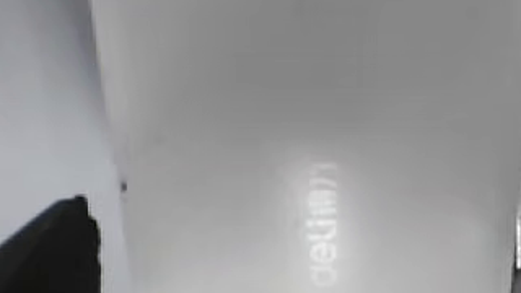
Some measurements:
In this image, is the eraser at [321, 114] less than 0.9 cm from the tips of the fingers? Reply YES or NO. NO
